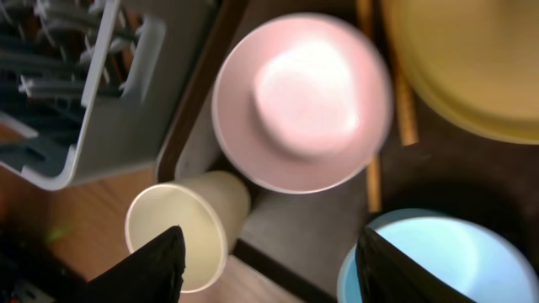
(1) Tell me the sideways distance I'd have to cover to line up with the light blue bowl at pixel (470, 257). Use inches.
Solution: 6.3 inches right
(2) image from the wrist: is it up or down to get on the light blue bowl at pixel (470, 257)
Solution: Down
(3) How far forward is the light blue bowl at pixel (470, 257), measured from the fingertips along where the gripper points in inches?
Solution: About 3.4 inches
